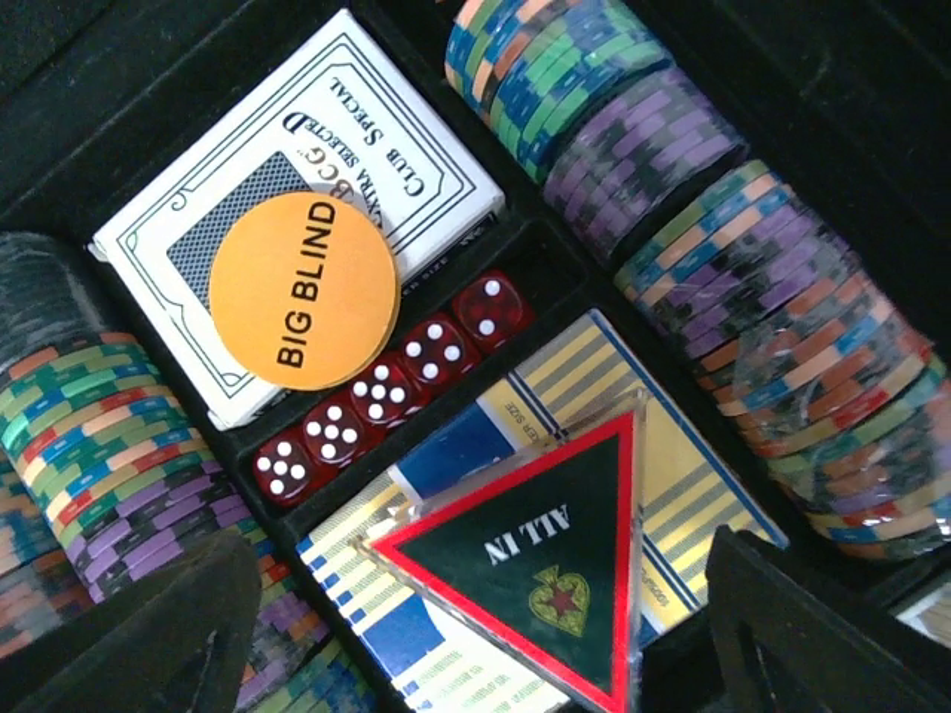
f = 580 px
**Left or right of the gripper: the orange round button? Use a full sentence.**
To reach the orange round button, the hand has to go left.

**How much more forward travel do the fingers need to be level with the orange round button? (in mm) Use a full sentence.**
The axial distance from the jaws to the orange round button is 59 millimeters.

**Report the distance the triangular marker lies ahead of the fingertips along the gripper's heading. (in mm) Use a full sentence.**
The forward distance from the fingertips along the gripper's axis to the triangular marker is 17 millimeters.

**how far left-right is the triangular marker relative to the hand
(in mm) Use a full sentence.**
Seen from the wrist camera, the triangular marker is offset from the fingertips by 10 millimeters right.

